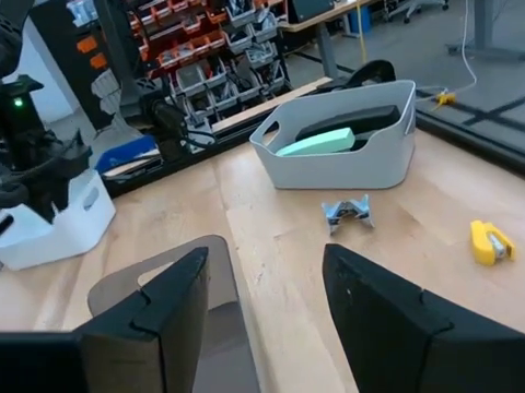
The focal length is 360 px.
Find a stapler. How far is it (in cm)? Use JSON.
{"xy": [352, 207], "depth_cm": 38.8}
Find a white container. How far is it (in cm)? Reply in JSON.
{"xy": [34, 241], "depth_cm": 55.1}
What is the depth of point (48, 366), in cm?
3.6
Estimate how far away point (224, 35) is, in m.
2.13
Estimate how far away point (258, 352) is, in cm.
30.6
